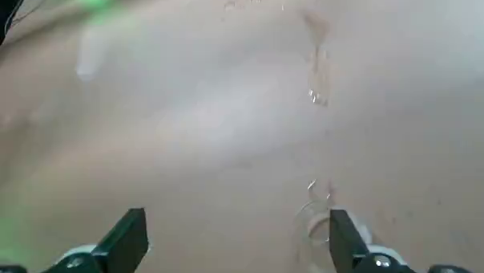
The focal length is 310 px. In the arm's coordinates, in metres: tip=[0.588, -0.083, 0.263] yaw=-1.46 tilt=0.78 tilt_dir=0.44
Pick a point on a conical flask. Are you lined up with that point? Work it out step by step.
Conical flask: at (317, 235)
Spot straight below the gripper: (318, 272)
Offset right in the picture ≈ 0.003 m
Offset up in the picture ≈ 0.040 m
Picture right, in the arm's axes = (cos(yaw), sin(yaw)) = (cos(-1.46), sin(-1.46)) = (0.111, -0.994)
Picture up, in the arm's axes = (-sin(yaw), cos(yaw)) = (0.994, 0.111)
Move = offset right × picture right + offset up × picture up = 0.003 × (0.111, -0.994) + 0.040 × (0.994, 0.111) = (0.040, 0.001) m
New position = tip + move = (0.588, -0.083) + (0.040, 0.001) = (0.628, -0.082) m
Length of the move = √(0.040² + 0.001²) = 0.040 m
Lined up (within 0.02 m)? 0.040 ≥ 0.02, so no
